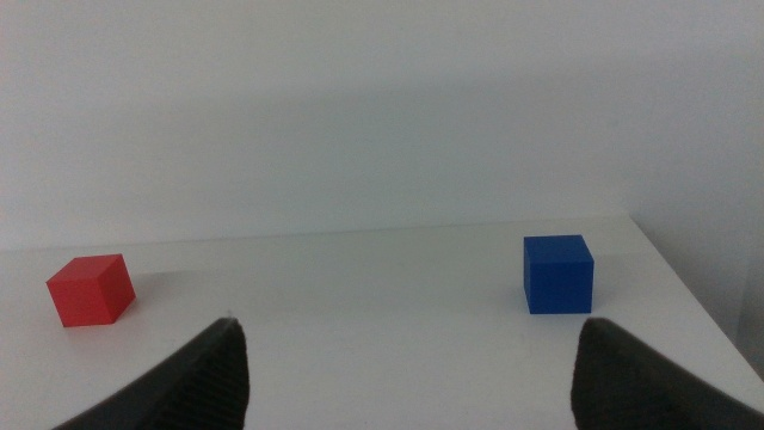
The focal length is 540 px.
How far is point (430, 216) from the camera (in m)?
0.658
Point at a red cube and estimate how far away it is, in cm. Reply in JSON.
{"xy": [90, 290], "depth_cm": 50.4}
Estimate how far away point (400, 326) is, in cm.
47.0
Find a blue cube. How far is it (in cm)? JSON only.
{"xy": [558, 274], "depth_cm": 44.6}
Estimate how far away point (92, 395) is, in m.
0.416
